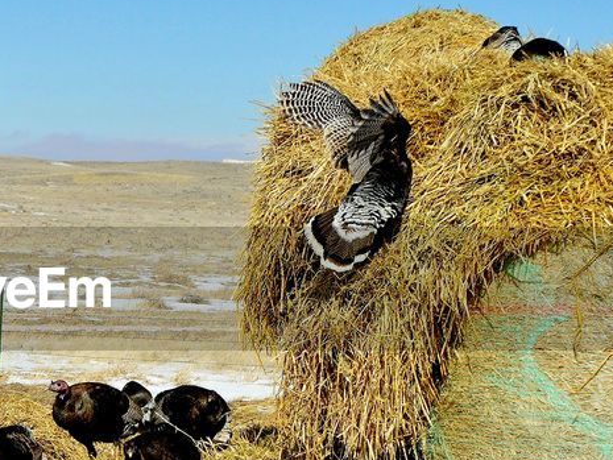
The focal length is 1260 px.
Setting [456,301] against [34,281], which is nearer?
[456,301]

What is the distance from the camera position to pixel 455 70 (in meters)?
7.59

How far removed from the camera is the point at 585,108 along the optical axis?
682 cm

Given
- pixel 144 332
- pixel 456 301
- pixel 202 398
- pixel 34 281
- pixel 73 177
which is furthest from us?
pixel 73 177

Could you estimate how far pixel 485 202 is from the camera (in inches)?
262

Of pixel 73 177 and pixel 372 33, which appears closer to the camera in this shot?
pixel 372 33

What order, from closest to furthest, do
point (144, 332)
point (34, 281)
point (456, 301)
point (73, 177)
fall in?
point (456, 301), point (144, 332), point (34, 281), point (73, 177)

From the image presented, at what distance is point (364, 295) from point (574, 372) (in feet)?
3.85

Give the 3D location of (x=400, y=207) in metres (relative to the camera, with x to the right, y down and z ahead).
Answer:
(0.49, -0.12, 6.81)

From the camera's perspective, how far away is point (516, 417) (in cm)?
651

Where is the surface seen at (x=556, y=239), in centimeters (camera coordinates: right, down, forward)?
(122, 5, 643)

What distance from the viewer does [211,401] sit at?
8.34 m

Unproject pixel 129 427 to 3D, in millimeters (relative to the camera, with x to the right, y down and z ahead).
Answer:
(-1145, 1286, 8114)

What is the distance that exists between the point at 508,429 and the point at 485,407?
157 millimetres

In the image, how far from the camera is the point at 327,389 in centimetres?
705

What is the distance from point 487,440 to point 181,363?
29.6 feet

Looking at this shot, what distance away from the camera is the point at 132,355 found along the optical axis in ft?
52.7

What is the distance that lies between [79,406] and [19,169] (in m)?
65.8

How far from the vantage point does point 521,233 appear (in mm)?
6475

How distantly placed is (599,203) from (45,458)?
3764 mm

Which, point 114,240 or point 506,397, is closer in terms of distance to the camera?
point 506,397

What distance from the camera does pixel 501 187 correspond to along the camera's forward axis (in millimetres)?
6671

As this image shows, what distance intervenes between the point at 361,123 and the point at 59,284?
18946mm
